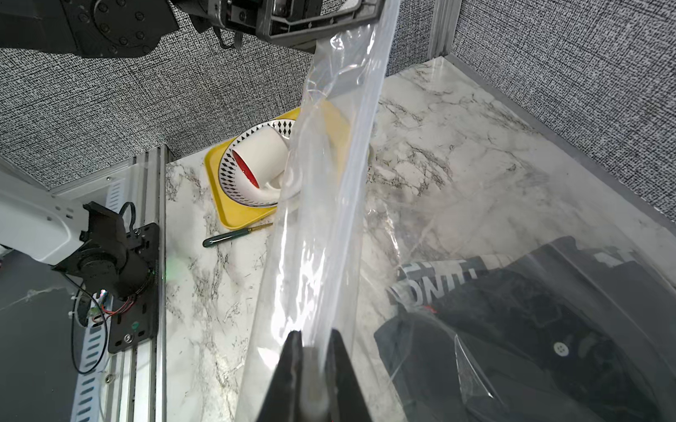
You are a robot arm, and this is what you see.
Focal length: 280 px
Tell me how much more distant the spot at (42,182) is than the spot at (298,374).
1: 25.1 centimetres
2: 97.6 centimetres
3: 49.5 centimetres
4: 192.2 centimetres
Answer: 3
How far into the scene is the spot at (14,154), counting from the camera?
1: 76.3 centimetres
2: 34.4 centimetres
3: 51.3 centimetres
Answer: 3
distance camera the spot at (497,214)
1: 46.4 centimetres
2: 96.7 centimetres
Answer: 1
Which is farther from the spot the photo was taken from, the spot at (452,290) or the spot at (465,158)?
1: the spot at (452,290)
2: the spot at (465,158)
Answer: 2
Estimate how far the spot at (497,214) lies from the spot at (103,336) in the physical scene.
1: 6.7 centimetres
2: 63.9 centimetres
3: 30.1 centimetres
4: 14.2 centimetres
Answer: 2
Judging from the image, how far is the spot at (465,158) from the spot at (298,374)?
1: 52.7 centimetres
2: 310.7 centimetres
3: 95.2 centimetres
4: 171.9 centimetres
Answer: 1
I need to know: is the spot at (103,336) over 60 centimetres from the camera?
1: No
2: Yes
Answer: 1
